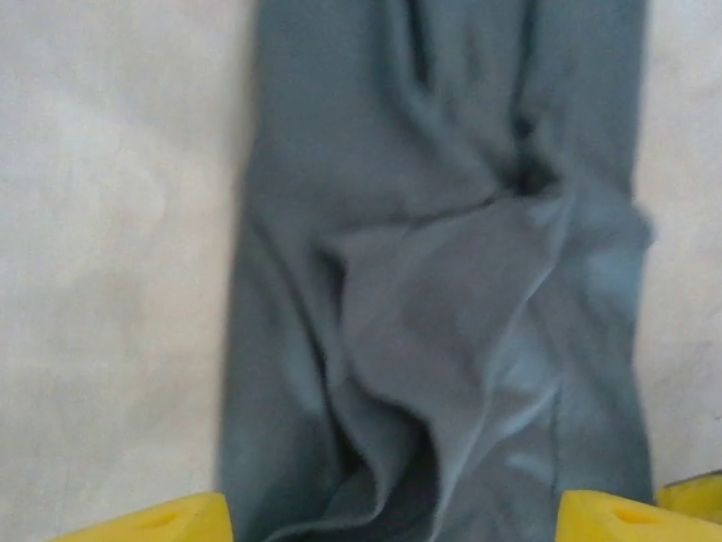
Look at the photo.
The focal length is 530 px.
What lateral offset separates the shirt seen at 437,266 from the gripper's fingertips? Laterally, the shirt seen at 437,266 lies away from the gripper tips by 20 millimeters to the right.
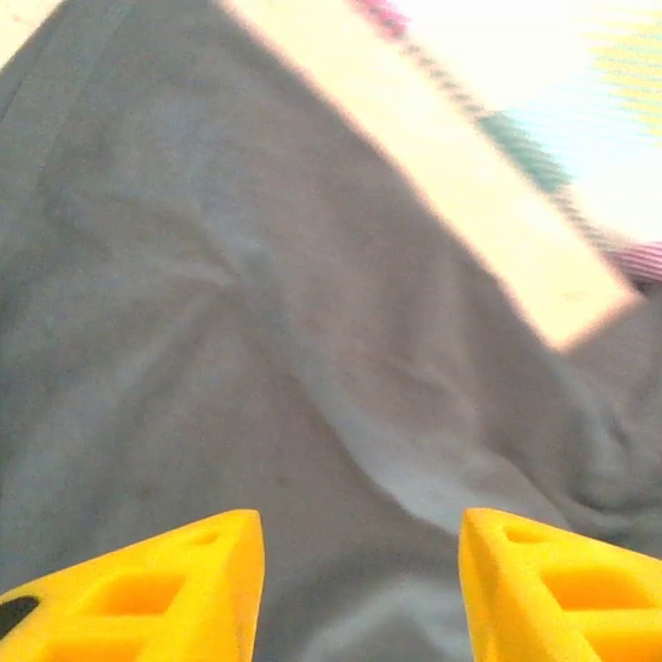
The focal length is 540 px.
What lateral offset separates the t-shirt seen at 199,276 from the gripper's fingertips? Laterally, the t-shirt seen at 199,276 lies away from the gripper tips by 82 millimeters to the left.
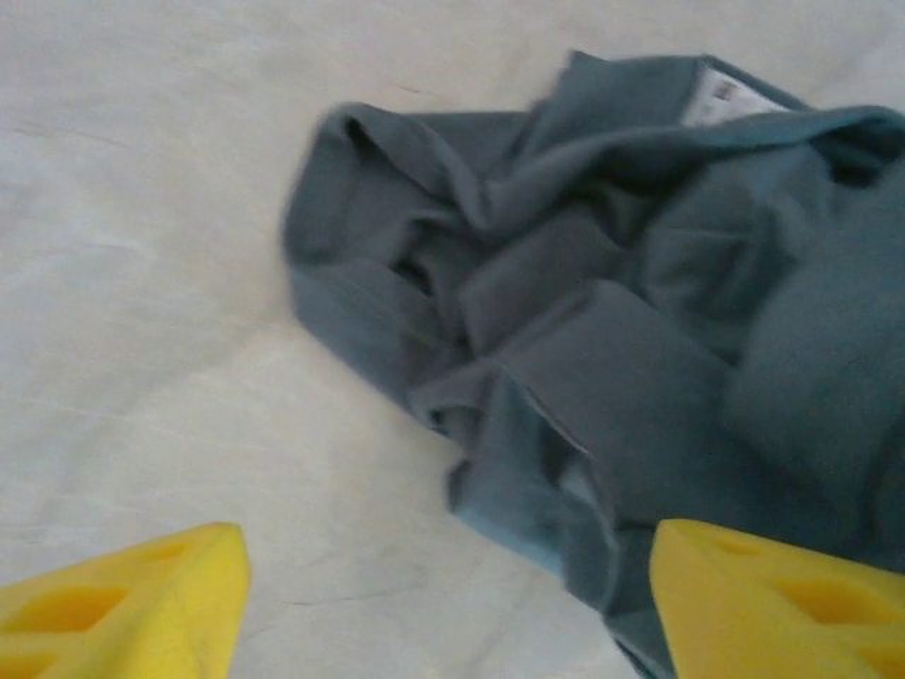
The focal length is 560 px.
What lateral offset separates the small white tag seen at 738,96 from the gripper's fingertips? Laterally, the small white tag seen at 738,96 lies away from the gripper tips by 137 millimeters to the right.
